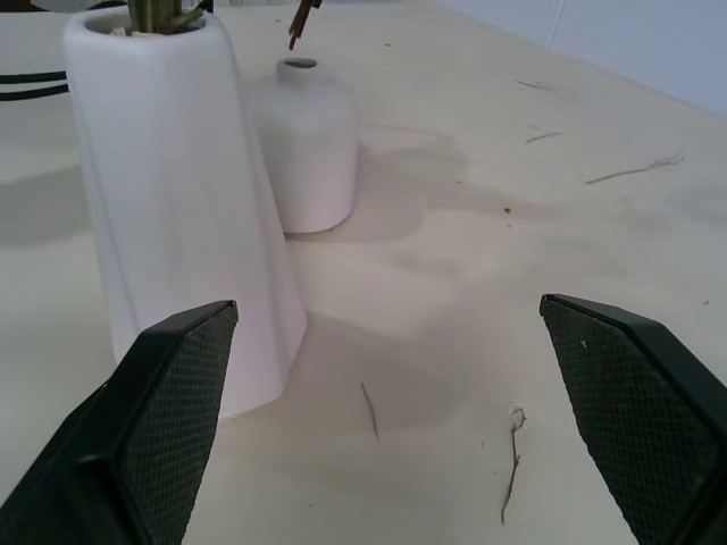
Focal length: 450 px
[request] Tell me the distance between point x=424, y=374 and point x=563, y=17. Answer in meters. Round it.
[reply] 0.69
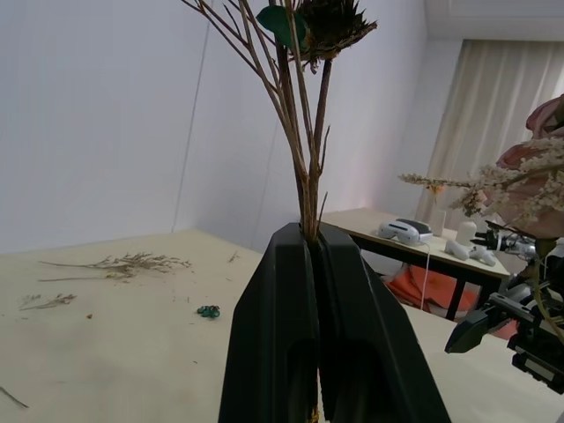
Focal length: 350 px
[request] Tell me the distance between point x=523, y=360 and point x=187, y=241. Answer in meters. Round it.
[reply] 0.67
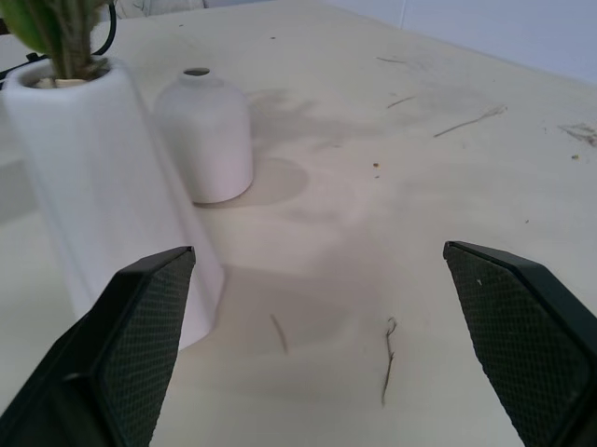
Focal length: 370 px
[request] Tell me the distance between point x=137, y=113 and point x=276, y=184. Answer in meters. Round it.
[reply] 0.19
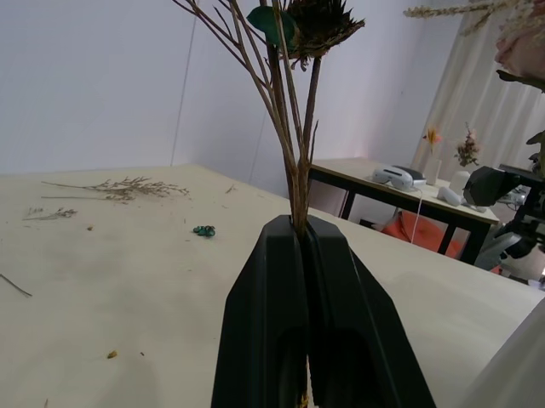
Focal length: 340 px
[request] Tell me the distance between point x=166, y=136 and point x=521, y=191. Answer in meters. Round it.
[reply] 0.72
